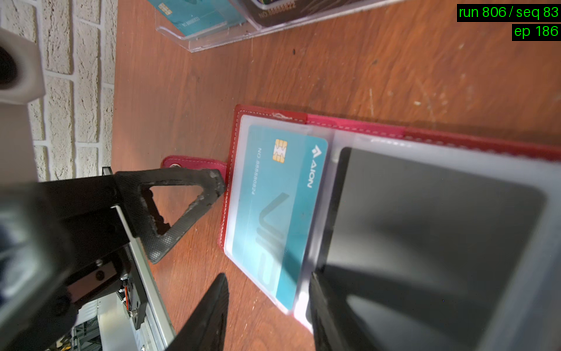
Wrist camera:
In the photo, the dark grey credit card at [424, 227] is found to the right of the gripper.
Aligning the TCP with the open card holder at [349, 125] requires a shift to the right.
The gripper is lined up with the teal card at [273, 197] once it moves 0.4 centimetres right and 2.5 centimetres up.
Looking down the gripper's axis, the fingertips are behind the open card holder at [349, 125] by 2.5 centimetres.
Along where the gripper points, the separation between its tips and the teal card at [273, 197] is 3.1 centimetres.
